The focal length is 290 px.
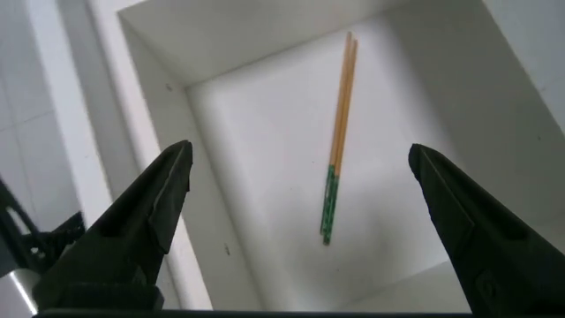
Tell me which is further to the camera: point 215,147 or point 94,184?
point 215,147

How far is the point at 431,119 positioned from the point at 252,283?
10.34 inches

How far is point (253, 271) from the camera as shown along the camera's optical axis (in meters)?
0.306

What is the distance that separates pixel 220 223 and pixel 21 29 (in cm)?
95.9

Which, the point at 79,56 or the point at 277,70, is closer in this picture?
the point at 79,56

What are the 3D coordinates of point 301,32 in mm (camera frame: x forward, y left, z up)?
(322, -21, 140)

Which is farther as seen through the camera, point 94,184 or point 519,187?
point 519,187

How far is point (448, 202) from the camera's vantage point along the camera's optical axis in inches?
3.70

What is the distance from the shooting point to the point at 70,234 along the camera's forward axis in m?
0.422

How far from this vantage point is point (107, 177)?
0.507ft

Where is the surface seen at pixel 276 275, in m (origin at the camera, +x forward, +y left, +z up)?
(0.305, 0.006, -0.124)

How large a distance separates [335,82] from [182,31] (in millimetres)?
172

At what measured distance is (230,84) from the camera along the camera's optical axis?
0.342 metres

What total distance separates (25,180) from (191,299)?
823 mm

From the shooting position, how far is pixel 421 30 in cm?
34.0

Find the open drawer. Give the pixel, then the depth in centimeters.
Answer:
(247, 124), 33.3 centimeters

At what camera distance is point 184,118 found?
0.292 meters

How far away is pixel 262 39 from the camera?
0.312 meters
